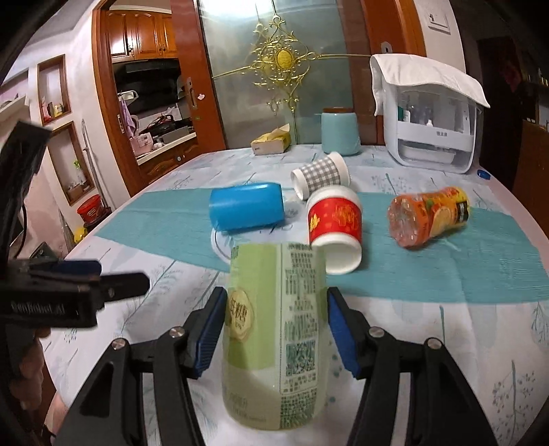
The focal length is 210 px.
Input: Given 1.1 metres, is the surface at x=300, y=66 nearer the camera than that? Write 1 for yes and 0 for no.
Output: 1
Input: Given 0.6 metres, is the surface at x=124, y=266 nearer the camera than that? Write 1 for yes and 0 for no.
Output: 1
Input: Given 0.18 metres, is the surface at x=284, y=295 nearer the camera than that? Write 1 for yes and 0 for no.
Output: 1
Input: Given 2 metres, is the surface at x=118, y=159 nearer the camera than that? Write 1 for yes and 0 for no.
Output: 1
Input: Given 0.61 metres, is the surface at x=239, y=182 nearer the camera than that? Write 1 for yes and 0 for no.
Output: 1
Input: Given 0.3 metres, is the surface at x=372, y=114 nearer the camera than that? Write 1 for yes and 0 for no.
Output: 0
